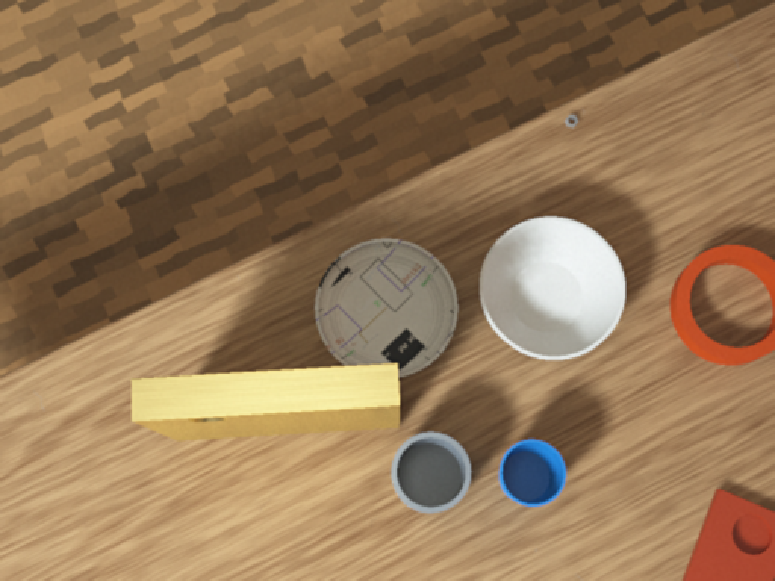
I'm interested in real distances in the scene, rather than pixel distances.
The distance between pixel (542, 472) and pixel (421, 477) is 0.099 m.
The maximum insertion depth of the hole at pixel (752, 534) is 0.009 m.
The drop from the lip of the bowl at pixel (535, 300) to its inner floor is 0.039 m.
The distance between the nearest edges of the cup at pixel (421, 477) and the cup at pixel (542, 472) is 0.022 m.
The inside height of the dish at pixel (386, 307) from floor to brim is 0.020 m.
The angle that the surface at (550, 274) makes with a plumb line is 90 deg.
